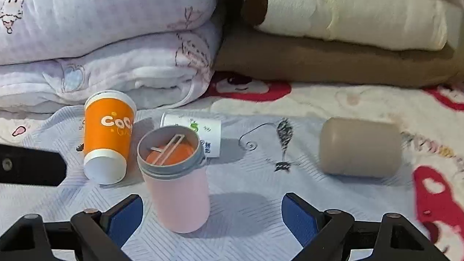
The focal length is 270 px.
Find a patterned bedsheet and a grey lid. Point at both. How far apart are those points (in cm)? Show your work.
Patterned bedsheet: at (444, 146), depth ≈ 38.9 cm
Grey lid: at (160, 136), depth ≈ 26.5 cm
Gap across the image ≈ 50.5 cm
Depth gap = 38.9 − 26.5 = 12.4 cm
Distance = √(gap across the image² + depth gap²) = √(50.5² + 12.4²) = 52.0 cm
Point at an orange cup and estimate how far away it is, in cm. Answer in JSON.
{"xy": [110, 111], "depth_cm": 38.9}
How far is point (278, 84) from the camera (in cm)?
59.5
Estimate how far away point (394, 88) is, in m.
0.530
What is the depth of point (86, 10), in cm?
40.8
